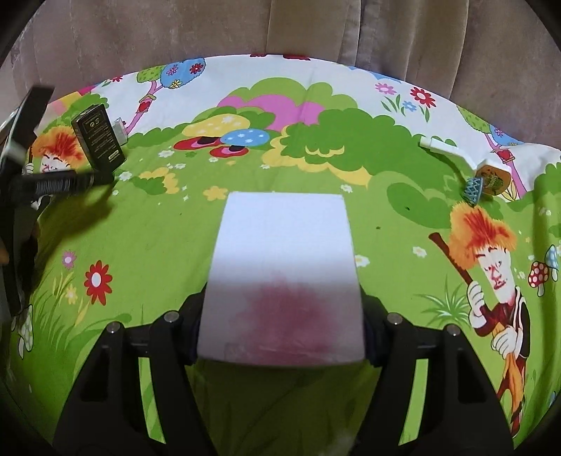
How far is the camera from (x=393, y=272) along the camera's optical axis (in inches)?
4.97

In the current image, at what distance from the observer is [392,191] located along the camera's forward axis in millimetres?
174

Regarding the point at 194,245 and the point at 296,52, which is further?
the point at 296,52

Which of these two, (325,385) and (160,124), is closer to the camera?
(325,385)

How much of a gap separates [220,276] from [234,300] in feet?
0.040

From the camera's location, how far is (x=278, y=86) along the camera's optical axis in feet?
0.847

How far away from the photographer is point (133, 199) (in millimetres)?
167

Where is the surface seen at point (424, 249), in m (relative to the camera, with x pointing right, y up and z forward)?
(0.106, -0.023, 0.136)

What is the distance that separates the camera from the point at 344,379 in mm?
86

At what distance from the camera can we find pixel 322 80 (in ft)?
0.825

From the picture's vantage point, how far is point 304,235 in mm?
99

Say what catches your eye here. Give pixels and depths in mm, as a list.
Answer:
- white box [282, 266]: 91 mm
- cartoon-print cloth [147, 241]: 139 mm

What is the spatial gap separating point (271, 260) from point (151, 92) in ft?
1.272

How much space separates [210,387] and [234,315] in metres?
0.053

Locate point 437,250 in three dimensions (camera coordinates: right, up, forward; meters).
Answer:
(0.120, -0.025, 0.136)

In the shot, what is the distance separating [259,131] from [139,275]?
7.51 inches

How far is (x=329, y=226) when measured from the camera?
4.01 inches

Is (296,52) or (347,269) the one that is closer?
(347,269)
